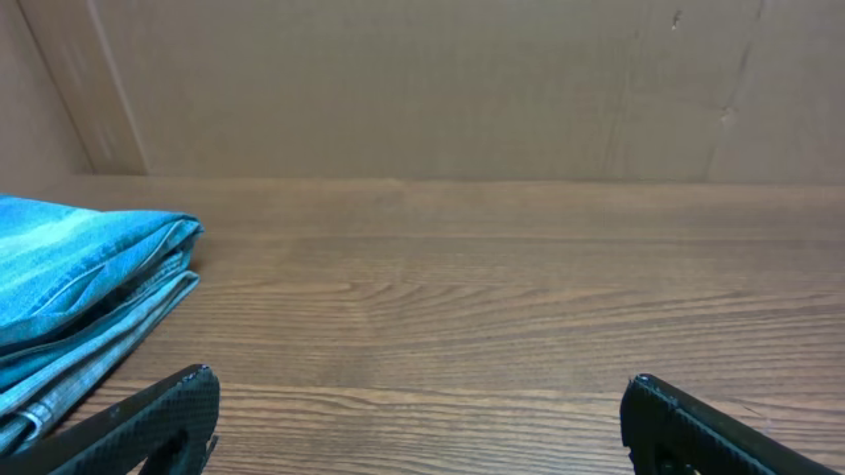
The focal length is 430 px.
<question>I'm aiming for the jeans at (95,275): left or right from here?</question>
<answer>left</answer>
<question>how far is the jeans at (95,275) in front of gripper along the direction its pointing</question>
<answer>~7.1 inches</answer>
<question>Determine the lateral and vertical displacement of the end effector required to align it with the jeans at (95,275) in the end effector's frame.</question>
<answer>8.9 inches left; 3.1 inches down</answer>
